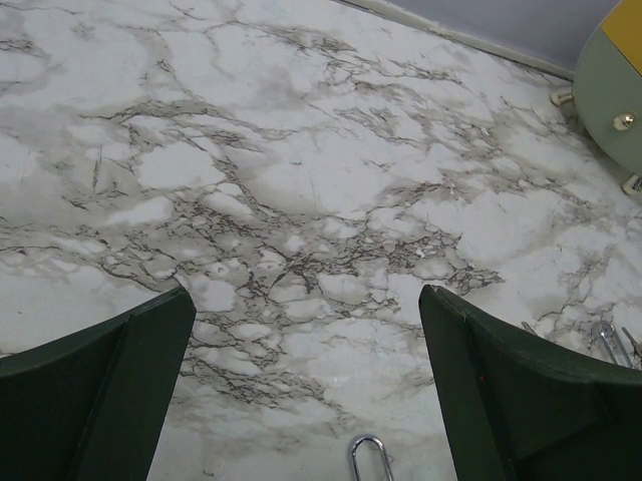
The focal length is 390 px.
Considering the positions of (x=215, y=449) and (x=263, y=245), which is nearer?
(x=215, y=449)

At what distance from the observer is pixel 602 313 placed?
0.394 m

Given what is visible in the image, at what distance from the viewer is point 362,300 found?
0.292 meters

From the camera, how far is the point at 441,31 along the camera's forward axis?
1.659ft

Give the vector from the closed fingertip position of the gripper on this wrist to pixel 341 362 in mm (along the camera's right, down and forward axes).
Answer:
(19, 60, 116)

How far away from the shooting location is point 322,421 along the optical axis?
0.245m

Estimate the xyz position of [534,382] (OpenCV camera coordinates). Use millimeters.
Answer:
(38, 25, 72)

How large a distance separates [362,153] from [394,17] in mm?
236

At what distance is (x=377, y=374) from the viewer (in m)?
0.272

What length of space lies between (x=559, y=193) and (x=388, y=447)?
1.178 ft

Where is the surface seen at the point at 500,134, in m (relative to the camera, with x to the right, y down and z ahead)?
(0.204, -0.130, 0.455)

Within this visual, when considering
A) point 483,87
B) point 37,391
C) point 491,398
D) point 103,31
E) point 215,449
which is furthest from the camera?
point 483,87

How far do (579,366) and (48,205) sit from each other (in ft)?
0.890

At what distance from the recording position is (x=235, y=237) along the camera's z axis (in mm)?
272

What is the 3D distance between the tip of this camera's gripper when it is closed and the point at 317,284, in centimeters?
13.4

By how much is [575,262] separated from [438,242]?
0.584 feet

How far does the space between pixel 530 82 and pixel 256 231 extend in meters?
0.475

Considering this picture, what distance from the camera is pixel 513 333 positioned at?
0.317 feet

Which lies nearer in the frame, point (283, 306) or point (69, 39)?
point (283, 306)

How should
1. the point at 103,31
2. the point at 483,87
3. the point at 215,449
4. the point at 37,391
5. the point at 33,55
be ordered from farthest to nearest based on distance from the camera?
the point at 483,87 → the point at 103,31 → the point at 33,55 → the point at 215,449 → the point at 37,391

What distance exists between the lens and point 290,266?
28.0 centimetres

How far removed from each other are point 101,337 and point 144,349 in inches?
0.69

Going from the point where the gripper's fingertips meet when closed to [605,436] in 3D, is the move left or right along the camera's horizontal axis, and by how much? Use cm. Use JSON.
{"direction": "right", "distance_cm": 4.8}

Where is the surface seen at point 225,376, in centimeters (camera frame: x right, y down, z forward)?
(-5.9, 7.8, 23.4)

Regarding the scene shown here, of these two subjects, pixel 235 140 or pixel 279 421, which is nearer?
pixel 279 421

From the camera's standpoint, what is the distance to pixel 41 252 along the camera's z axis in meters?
0.222

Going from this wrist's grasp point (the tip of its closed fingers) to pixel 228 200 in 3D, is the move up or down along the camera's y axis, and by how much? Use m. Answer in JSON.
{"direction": "up", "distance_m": 0.051}
